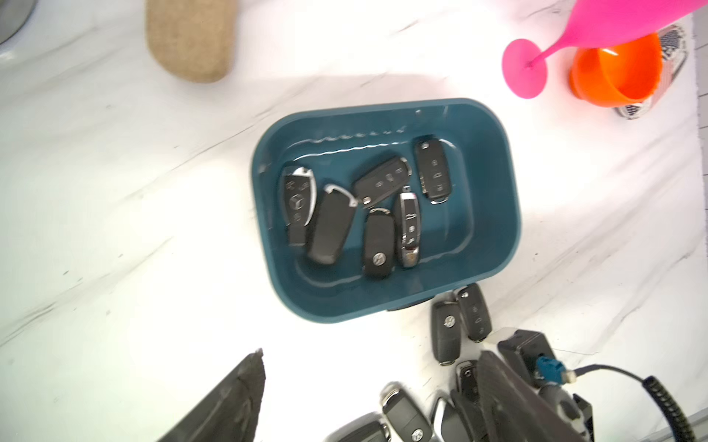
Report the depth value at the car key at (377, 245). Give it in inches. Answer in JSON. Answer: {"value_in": 10.3}
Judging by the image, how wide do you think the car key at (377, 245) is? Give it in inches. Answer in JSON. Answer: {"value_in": 1.3}
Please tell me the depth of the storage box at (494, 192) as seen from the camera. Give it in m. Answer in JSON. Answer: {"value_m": 0.266}
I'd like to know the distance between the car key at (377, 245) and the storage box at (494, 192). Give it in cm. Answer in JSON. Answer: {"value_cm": 13.7}
